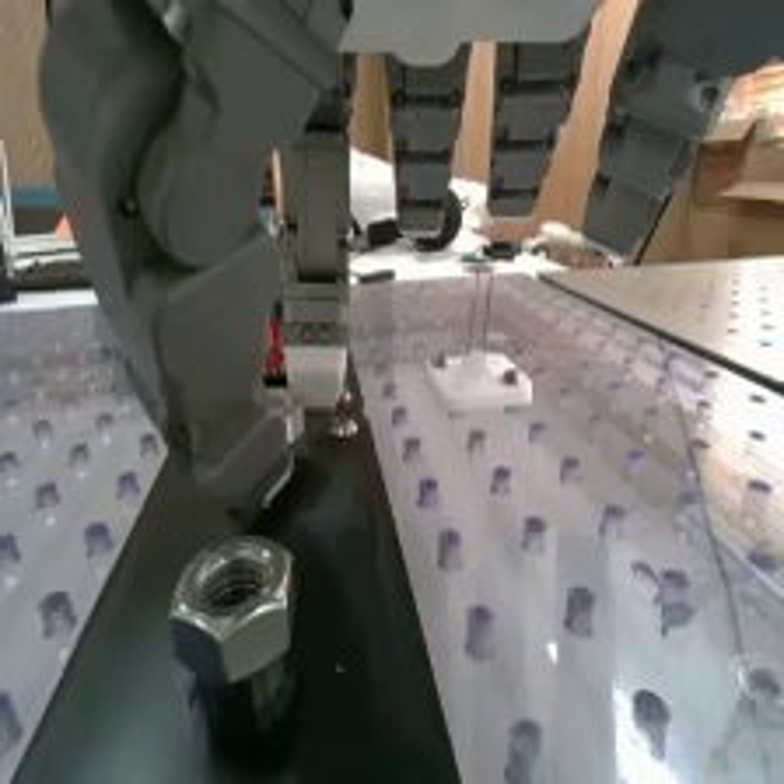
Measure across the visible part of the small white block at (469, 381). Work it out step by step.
Real size ≈ 4.1 cm
Endpoints: (432, 381), (530, 381)
Size in pixels = 530 − 432 = 98 px
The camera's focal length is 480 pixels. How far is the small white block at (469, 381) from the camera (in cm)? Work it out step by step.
Distance = focal length × real size / size in pixels = 480 × 4.1 / 98 = 20.1 cm
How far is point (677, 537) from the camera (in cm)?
12.8
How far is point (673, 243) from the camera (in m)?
2.885
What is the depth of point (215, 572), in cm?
8.4
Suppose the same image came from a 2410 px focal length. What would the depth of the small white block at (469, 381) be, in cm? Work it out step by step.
Distance = focal length × real size / size in pixels = 2410 × 4.1 / 98 = 100.8 cm
